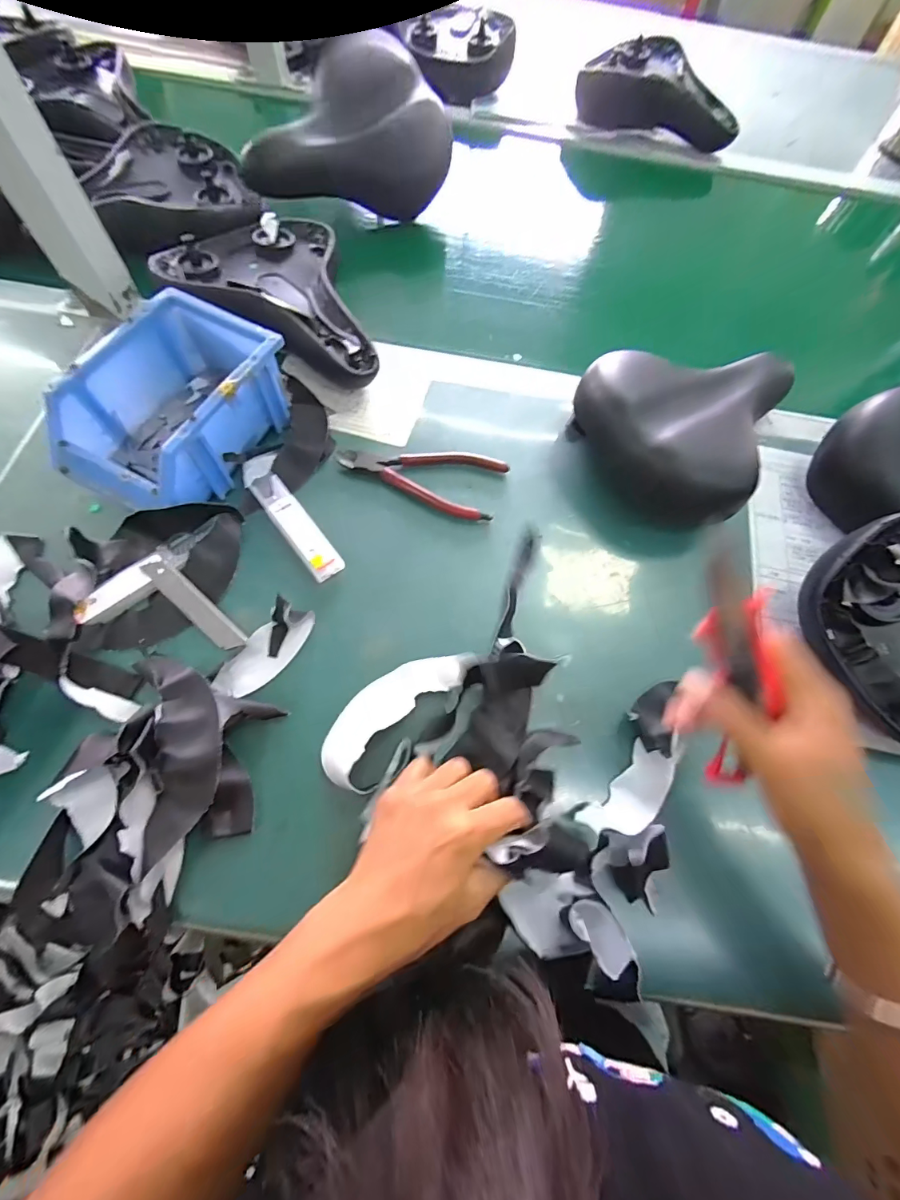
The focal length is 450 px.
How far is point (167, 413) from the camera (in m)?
0.348
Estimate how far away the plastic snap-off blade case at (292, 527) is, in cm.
38.2
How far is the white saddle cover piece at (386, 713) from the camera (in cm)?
32.6
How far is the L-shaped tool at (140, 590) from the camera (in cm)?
35.1
